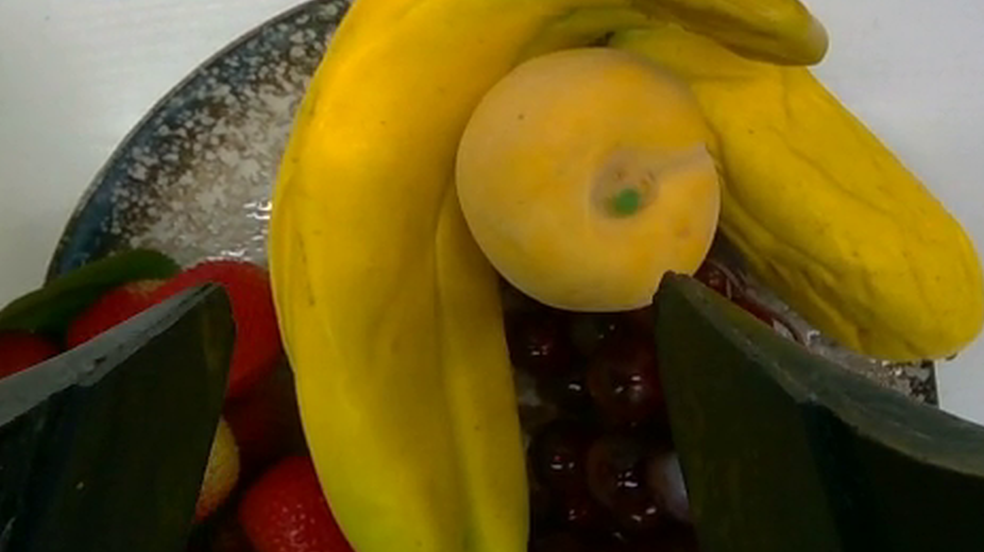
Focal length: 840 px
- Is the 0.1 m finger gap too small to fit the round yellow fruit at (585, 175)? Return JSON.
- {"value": false}
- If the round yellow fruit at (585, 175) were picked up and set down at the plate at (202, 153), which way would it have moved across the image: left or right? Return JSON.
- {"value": "left"}
